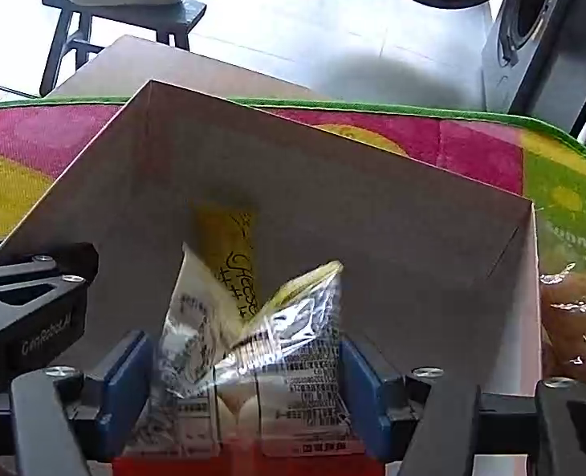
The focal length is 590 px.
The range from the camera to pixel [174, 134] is 289 mm.
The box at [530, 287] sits 239 mm from the camera.
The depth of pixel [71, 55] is 1298 mm.
